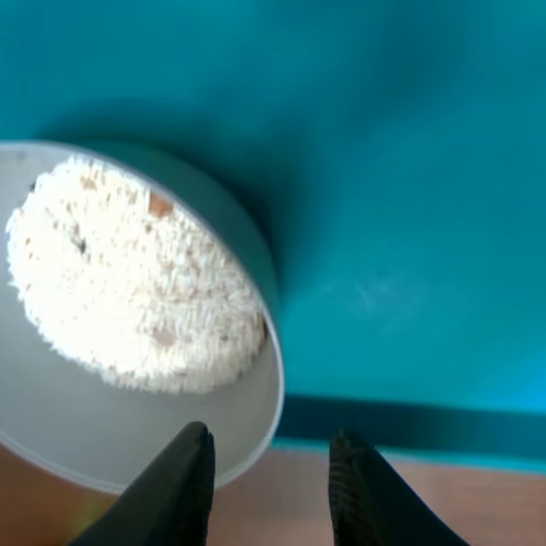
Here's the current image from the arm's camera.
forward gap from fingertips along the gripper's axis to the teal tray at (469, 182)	6.9cm
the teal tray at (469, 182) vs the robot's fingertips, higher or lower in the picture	higher
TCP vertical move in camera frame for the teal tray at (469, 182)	up
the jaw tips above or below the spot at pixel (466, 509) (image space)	above
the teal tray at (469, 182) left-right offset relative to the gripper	right 5.7cm
